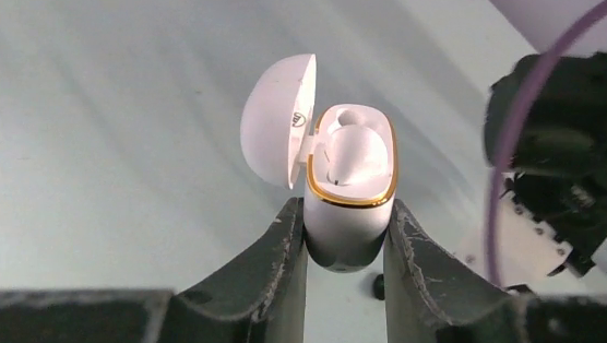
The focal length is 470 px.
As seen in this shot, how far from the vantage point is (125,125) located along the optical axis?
1.248 ft

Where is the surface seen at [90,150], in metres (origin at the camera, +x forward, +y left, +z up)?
(0.360, 0.154, 0.016)

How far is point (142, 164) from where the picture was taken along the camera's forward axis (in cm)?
37.0

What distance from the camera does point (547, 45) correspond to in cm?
77.7

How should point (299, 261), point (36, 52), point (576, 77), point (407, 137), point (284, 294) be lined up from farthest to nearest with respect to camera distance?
point (407, 137)
point (36, 52)
point (576, 77)
point (299, 261)
point (284, 294)

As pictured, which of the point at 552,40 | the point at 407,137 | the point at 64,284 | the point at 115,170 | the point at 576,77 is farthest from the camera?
the point at 552,40

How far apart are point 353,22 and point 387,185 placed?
497mm

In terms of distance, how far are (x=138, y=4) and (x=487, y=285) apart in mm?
447

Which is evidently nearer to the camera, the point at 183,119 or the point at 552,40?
the point at 183,119

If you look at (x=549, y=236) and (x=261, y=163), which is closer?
(x=261, y=163)

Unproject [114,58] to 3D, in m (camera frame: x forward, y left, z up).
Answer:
(0.407, 0.157, 0.095)

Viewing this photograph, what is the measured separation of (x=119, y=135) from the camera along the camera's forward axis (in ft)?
1.227

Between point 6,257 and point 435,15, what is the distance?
584mm

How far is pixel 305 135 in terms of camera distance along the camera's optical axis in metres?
0.117

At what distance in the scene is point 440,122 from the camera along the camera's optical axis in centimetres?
54.0

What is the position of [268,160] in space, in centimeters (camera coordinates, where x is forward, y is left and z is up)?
(11.0, 0.8, 0.3)

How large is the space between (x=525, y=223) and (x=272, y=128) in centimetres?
27.6

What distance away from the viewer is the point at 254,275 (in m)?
0.089

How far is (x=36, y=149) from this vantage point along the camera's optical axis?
34.5cm

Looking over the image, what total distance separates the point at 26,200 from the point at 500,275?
320 millimetres

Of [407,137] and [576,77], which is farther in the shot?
[407,137]

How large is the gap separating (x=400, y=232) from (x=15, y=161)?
31.0 centimetres

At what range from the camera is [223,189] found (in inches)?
15.15
